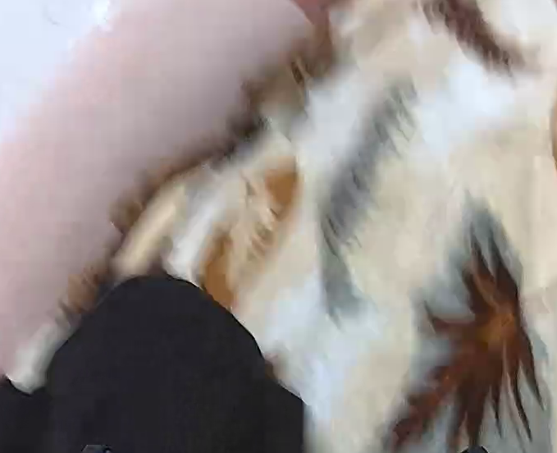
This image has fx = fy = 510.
Prompt: Note to self: check how much farther the spot at [183, 157] is from the camera than the spot at [206, 258].
1. 18 cm
2. 10 cm
Response: 2.

Prompt: Along the viewing direction, how far away is the spot at [388, 238]?
1. 140 cm
2. 30 cm
3. 65 cm
4. 14 cm
Response: 2.

Prompt: From where the camera is, is the spot at [81, 245] the more distant one compared to the spot at [176, 393]?
1. No
2. Yes
Response: 2.

